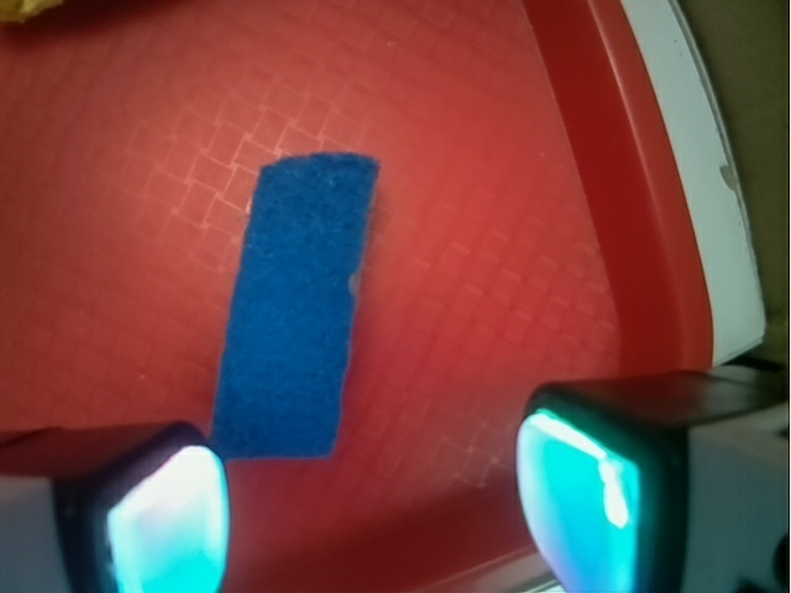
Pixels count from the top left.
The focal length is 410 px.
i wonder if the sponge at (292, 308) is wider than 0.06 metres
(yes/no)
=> No.
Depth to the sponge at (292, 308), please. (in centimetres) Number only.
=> 8.9
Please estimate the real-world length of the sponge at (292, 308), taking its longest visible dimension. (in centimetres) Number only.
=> 6.7
